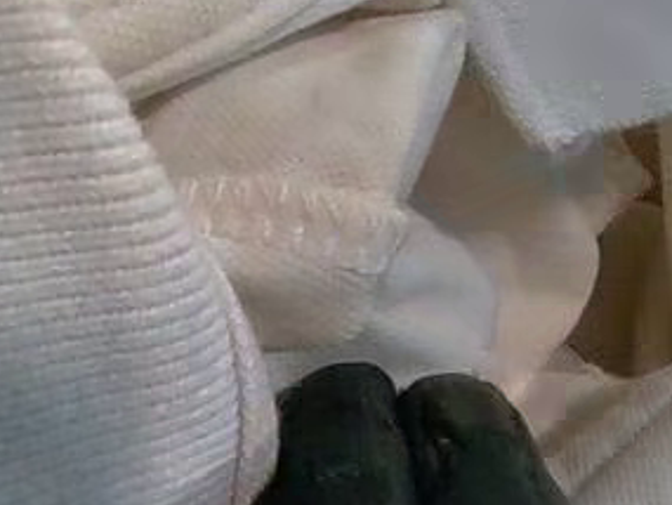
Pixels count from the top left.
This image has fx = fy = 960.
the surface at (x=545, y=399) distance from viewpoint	12 cm.
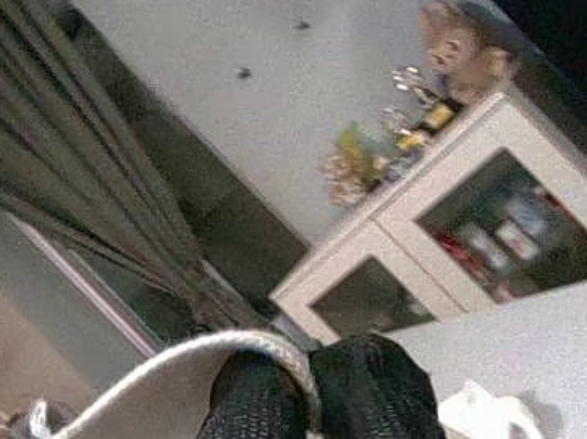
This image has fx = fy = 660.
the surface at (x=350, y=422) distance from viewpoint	7 cm.
